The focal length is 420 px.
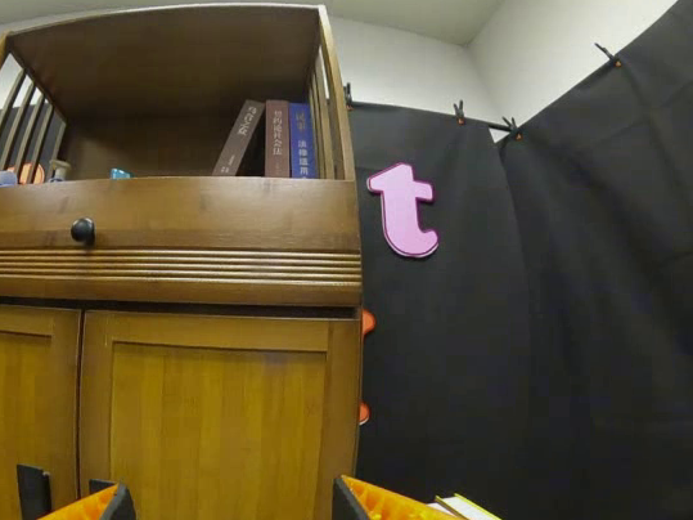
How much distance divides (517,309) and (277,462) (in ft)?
3.068

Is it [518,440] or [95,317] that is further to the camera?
[518,440]

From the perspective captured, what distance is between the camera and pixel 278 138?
70.7 centimetres

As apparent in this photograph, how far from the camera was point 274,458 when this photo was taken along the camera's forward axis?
0.359 meters

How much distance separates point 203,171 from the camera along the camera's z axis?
2.699 ft

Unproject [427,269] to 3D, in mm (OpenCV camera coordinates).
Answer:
(216, 26, 1074)

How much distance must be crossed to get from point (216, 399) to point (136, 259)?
18.1cm

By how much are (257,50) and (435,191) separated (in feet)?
2.174

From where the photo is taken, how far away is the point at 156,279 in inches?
14.66

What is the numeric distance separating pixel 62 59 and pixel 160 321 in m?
0.708

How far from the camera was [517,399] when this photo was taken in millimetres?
1030

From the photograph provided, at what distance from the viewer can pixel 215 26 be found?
625mm

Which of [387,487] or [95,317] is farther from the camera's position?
[387,487]

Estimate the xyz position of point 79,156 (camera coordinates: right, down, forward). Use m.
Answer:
(-0.591, -0.290, 0.772)

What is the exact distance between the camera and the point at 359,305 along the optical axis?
16.32 inches

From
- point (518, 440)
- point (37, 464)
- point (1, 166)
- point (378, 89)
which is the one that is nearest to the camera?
point (37, 464)

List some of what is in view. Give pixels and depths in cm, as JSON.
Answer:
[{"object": "black knob", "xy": [82, 231], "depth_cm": 35.1}]

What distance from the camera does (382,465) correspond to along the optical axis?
904 mm
